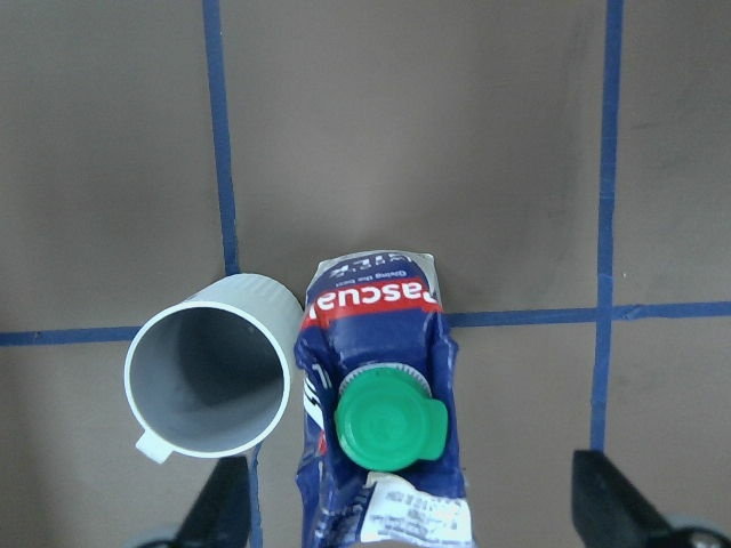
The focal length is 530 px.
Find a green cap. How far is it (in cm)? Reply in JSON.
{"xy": [390, 422], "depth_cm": 16.3}
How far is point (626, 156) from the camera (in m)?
0.333
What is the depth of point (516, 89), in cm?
32.7
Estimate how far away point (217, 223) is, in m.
0.348
